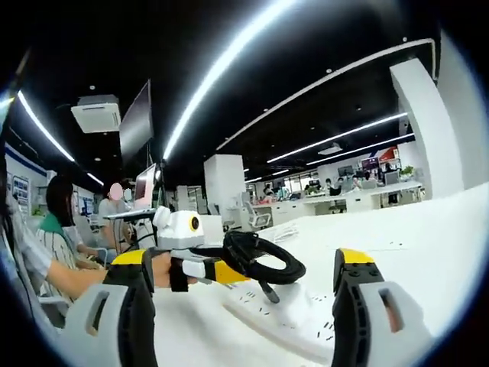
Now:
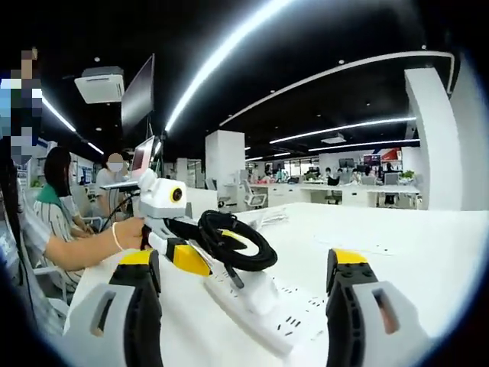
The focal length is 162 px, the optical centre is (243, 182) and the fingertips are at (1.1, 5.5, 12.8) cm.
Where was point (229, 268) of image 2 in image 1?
[264, 284]
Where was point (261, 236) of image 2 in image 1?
[285, 251]
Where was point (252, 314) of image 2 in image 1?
[286, 328]
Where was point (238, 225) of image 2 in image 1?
[260, 243]
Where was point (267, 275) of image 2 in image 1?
[300, 286]
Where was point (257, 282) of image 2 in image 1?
[291, 294]
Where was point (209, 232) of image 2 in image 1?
[239, 251]
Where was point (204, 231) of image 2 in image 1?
[233, 250]
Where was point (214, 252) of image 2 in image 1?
[246, 271]
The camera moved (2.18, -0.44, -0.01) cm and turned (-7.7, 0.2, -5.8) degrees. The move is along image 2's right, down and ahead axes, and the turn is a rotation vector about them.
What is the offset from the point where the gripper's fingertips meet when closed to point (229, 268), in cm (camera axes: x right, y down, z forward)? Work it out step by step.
In image 1: (264, 284)
Lens distortion: too large to triangulate
Estimated depth ≈ 13.4 cm
Right of the camera ≈ -1.3 cm
Down from the camera ≈ 7.9 cm
From the fingertips = (right, down, depth) - fingertips = (-1.3, 7.9, 13.4) - (1.1, 5.5, 12.8) = (-2.4, 2.4, 0.6) cm
Between the fingers? no
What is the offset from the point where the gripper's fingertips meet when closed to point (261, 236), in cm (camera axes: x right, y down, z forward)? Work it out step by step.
In image 1: (285, 251)
Lens distortion: too large to triangulate
Estimated depth ≈ 21.0 cm
Right of the camera ≈ 2.5 cm
Down from the camera ≈ 7.3 cm
From the fingertips = (right, down, depth) - fingertips = (2.5, 7.3, 21.0) - (1.1, 5.5, 12.8) = (1.4, 1.8, 8.2) cm
Between the fingers? no
